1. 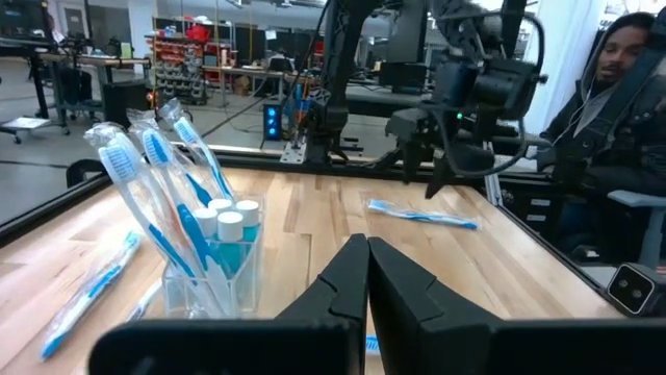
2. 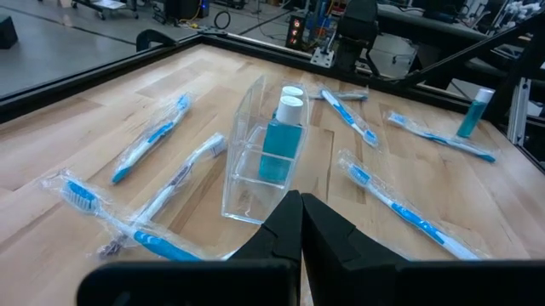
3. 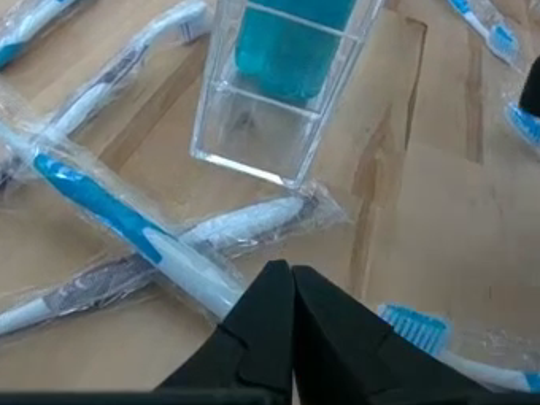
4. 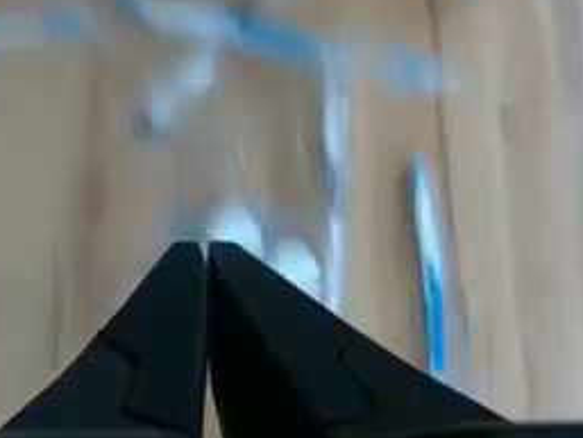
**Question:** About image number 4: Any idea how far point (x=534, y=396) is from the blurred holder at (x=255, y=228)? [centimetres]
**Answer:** 18.0 centimetres

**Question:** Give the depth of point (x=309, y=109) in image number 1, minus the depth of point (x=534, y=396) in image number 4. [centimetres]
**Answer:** 24.3 centimetres

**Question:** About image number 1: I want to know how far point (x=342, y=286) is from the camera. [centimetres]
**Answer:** 7.1 centimetres

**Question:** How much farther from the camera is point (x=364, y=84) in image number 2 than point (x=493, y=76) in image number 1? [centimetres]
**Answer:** 21.6 centimetres

